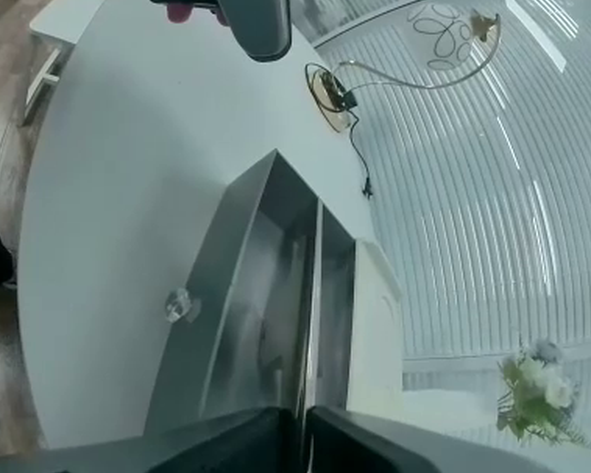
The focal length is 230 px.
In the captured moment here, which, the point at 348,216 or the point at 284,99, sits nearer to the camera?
the point at 284,99

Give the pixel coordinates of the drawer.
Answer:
(237, 317)

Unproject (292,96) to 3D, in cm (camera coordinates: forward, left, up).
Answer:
(39.9, 0.5, 24.7)

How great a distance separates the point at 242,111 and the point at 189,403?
282 mm

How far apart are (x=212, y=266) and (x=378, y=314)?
0.589ft

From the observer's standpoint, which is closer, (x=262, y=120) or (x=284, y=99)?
(x=262, y=120)

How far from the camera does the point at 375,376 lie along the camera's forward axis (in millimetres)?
190

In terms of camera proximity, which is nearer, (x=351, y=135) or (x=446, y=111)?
(x=446, y=111)

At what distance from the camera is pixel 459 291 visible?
1.538 ft

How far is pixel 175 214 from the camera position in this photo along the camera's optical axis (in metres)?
0.16

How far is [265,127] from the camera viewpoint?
0.29 metres

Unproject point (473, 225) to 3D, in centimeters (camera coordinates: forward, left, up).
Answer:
(47.8, -40.8, 4.1)

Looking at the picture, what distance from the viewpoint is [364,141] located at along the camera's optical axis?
66.9 cm

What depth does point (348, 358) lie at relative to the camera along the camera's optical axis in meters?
0.17

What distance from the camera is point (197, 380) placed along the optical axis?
92 millimetres

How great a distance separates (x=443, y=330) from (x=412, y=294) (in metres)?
0.11

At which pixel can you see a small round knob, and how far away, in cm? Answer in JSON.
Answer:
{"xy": [176, 303], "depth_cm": 10.8}

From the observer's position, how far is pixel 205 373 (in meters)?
0.09

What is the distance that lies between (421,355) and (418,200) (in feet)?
1.25
